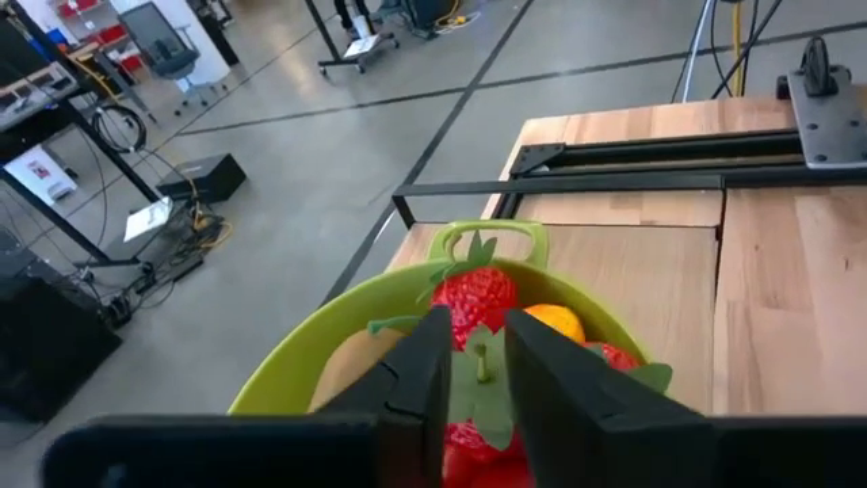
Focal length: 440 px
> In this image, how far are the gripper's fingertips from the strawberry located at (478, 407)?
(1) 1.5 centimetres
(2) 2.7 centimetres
2
